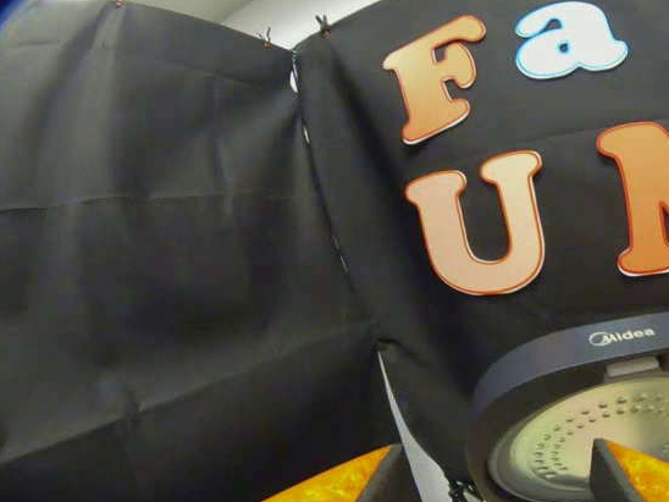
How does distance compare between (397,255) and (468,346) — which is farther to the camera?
(397,255)

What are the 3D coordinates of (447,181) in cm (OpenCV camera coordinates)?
(24.0, -17.6, 81.9)

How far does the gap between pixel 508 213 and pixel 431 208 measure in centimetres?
19.4

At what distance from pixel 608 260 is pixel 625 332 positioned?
0.526 m

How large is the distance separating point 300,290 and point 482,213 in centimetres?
46.4

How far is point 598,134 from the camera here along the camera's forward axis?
21.89 inches

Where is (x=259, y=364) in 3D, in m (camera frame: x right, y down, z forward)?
(-0.169, 0.254, 0.776)

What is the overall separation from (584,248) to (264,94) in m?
0.958

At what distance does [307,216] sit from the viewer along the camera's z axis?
1036 mm

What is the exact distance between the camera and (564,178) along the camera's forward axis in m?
0.615

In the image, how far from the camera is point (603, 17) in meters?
0.523

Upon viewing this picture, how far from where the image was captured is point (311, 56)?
112.5 centimetres

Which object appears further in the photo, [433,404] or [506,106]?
[433,404]

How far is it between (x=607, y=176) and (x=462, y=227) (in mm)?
337

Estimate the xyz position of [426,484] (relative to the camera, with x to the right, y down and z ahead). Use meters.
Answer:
(0.232, 0.875, 1.064)

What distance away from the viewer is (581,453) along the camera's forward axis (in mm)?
217

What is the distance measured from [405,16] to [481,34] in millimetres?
273

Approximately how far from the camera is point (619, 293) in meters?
0.561

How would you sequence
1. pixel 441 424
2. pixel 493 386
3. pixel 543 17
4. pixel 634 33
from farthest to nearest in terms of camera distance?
1. pixel 441 424
2. pixel 543 17
3. pixel 634 33
4. pixel 493 386

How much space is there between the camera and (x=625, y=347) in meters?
0.153

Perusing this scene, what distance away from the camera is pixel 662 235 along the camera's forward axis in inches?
19.06

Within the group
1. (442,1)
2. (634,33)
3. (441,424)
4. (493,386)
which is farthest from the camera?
(441,424)

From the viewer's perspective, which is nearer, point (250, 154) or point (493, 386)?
point (493, 386)
